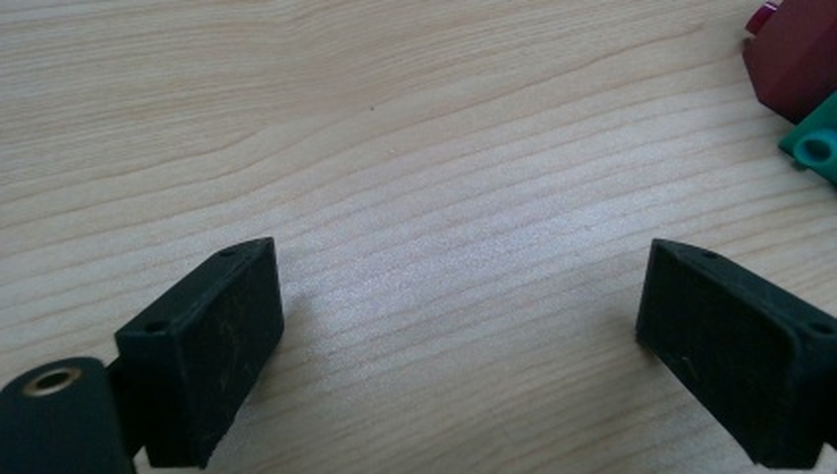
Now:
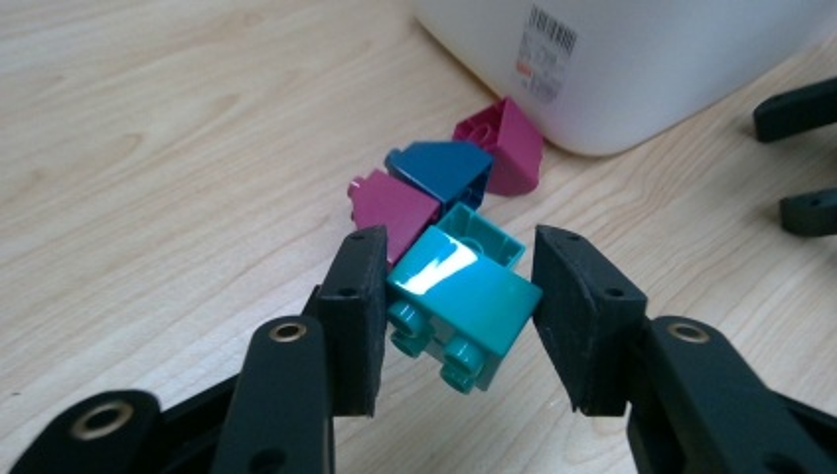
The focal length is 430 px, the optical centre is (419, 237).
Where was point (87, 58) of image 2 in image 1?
out of view
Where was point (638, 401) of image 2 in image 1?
on the gripper
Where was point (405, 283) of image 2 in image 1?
moved
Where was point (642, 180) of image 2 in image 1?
out of view
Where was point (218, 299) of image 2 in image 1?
[576, 75]
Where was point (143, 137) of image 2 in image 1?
out of view
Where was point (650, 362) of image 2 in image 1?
on the gripper
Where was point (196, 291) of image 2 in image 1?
[550, 62]
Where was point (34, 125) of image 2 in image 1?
out of view
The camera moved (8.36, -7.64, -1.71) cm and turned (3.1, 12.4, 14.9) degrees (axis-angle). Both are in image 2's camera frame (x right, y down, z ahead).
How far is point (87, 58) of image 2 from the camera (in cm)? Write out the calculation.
Same point in image 1: out of view, so can't triangulate
Depth ≈ 23.2 cm
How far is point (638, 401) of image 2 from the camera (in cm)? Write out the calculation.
Same point in image 1: it moves with the camera, so can't triangulate
Depth ≈ 7.0 cm
